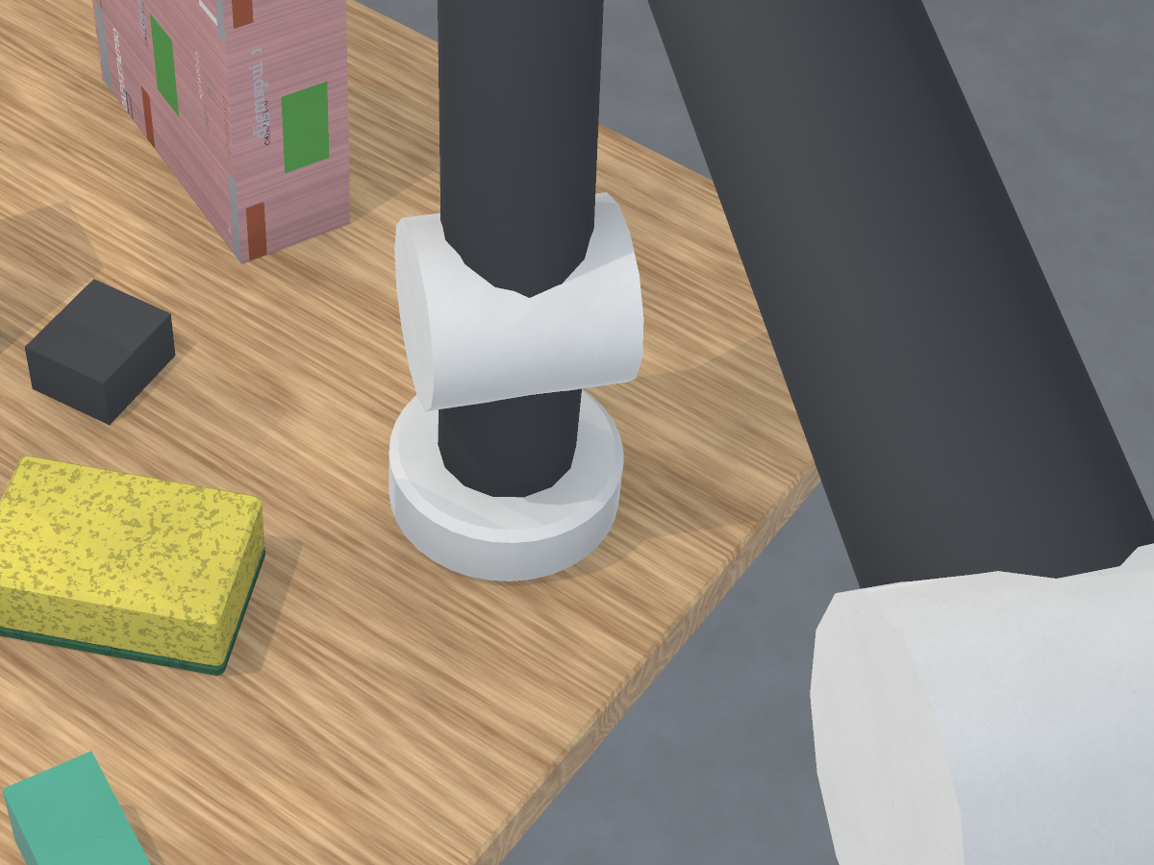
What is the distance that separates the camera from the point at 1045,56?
236.9 cm

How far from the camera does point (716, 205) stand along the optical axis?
3.630 feet

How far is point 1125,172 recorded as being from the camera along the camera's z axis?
2.246m

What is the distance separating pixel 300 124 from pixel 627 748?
840 millimetres

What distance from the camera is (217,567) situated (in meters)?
0.880

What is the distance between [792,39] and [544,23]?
0.292m

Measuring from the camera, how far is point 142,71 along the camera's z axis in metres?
1.072

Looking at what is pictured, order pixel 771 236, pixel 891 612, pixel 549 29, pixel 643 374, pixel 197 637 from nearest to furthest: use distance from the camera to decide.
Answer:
pixel 891 612, pixel 771 236, pixel 549 29, pixel 197 637, pixel 643 374

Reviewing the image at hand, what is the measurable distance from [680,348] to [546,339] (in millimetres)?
205

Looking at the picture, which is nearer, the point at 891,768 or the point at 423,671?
the point at 891,768

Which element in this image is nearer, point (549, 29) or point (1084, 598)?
point (1084, 598)

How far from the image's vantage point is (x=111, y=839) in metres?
0.794

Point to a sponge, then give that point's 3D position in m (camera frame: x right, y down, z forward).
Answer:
(127, 564), at (-0.186, 0.055, 0.878)

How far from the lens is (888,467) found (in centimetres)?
43.2

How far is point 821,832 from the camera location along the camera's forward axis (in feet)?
5.532

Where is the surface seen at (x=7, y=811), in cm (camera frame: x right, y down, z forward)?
(-22.6, 15.0, 84.2)

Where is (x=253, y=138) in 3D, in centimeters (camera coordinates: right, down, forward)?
(-15.2, -13.8, 100.0)

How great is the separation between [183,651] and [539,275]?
0.219m
